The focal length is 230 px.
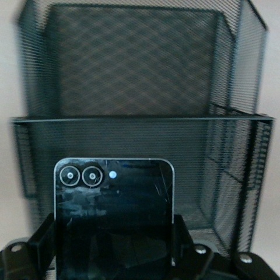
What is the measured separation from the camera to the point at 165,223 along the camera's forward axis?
0.14 metres

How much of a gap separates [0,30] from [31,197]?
0.24 meters

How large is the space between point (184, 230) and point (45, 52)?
255mm

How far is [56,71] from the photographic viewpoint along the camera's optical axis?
0.32 meters

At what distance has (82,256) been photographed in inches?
5.56

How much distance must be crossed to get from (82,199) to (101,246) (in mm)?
33

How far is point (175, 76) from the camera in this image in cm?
35.2

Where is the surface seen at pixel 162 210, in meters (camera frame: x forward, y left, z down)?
(0.144, -0.014, 0.045)

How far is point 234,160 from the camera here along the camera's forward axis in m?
0.29

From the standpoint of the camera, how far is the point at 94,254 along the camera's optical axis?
0.464 ft

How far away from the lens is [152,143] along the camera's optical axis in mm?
375

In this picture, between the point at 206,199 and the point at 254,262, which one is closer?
the point at 254,262

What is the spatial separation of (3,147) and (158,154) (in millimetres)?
249

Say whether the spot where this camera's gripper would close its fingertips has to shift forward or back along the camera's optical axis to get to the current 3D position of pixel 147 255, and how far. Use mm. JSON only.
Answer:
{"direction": "back", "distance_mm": 20}

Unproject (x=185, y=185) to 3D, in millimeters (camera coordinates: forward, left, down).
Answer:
(403, -80, 80)

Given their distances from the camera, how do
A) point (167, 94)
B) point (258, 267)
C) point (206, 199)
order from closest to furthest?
point (258, 267) < point (167, 94) < point (206, 199)

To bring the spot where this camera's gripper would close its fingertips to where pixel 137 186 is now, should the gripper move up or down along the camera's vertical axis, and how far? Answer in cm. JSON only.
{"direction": "up", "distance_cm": 3.1}

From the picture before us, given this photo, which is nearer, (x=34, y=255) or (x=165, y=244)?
(x=34, y=255)

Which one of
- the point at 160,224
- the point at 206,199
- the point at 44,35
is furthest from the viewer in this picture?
the point at 206,199

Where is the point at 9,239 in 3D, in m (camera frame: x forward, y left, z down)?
(0.392, 0.233, 0.178)

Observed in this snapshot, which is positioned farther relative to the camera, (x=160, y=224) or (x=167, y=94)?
(x=167, y=94)

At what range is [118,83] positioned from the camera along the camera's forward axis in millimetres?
344

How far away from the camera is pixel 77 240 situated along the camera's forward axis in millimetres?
141

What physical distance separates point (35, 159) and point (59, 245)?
0.382 ft

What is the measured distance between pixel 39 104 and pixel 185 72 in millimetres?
218

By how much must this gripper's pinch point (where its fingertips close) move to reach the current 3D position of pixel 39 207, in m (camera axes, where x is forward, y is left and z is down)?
(0.079, 0.094, 0.014)

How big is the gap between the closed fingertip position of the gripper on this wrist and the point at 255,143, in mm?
177
